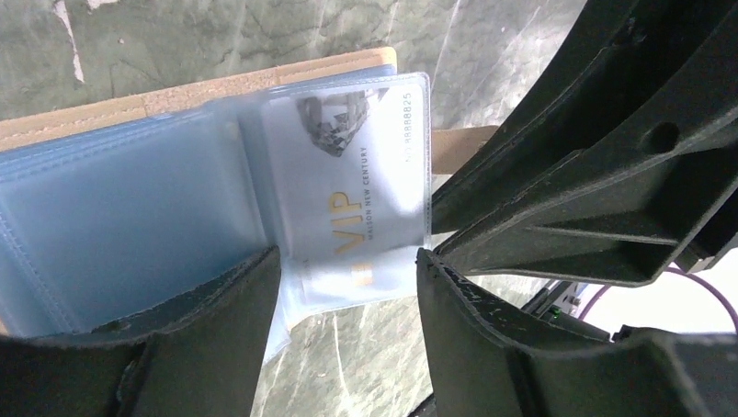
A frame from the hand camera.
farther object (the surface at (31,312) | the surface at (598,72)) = The surface at (598,72)
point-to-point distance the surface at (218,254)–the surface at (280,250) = 3 cm
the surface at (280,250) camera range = 14 cm
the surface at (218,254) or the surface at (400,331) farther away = The surface at (400,331)
